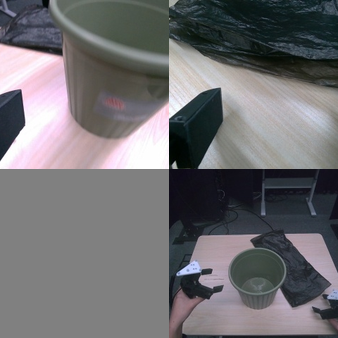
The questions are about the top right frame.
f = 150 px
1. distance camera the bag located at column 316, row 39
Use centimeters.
Looks like 8.4 centimeters.
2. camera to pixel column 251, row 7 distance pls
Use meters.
Roughly 0.108 meters from the viewpoint.
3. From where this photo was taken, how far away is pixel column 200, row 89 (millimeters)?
Estimated at 118 millimeters.
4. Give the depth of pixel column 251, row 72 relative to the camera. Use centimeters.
12.1 centimeters.
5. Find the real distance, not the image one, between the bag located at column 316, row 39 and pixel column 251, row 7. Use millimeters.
Around 52 millimeters.
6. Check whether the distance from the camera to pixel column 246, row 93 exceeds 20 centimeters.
No.
